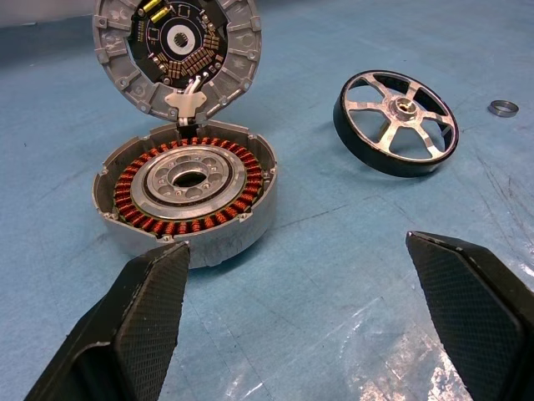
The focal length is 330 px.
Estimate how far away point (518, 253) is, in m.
0.173
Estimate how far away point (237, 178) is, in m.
0.167
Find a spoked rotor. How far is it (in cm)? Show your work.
Position in the image: (397, 123)
Edges: (338, 96), (452, 153)
Size in pixels = sqrt((452 - 338)**2 + (153 - 96)**2) = 127 px
Physical size ~ 8.0 cm
Distance = focal length * physical size / size in pixels = 330 * 8.0 / 127 = 20.8 cm
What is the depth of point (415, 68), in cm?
30.7
